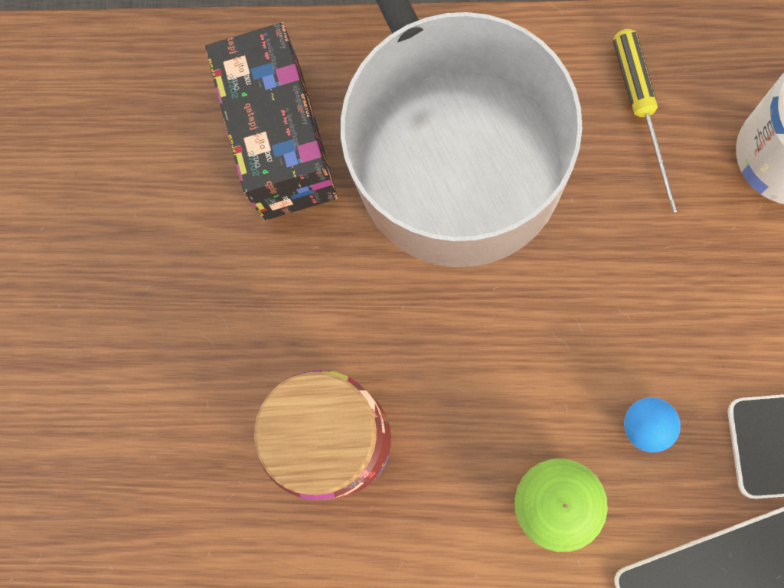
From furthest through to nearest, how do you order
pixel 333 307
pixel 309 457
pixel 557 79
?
pixel 333 307 → pixel 557 79 → pixel 309 457

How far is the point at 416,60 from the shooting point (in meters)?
0.754

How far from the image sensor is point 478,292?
75.7 cm

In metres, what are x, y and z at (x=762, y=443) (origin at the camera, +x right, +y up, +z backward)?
(0.272, -0.110, -0.713)

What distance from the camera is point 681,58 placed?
78.2cm

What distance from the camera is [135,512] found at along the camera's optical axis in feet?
2.439

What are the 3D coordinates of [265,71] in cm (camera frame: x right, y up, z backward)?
(-9.4, 16.5, -72.0)

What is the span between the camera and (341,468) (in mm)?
632

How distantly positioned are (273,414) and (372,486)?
0.428 feet

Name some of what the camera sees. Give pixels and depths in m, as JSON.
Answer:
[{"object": "box", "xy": [270, 122], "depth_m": 0.712}, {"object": "jar", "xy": [321, 436], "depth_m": 0.637}]

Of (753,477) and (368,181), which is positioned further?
(368,181)

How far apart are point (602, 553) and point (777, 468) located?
0.464 feet

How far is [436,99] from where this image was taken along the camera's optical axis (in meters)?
0.786

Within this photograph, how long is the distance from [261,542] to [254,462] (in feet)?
0.197

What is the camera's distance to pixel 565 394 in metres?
0.738

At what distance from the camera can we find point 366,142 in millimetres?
783

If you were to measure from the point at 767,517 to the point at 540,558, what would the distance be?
16.6 centimetres

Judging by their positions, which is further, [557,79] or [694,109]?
[694,109]
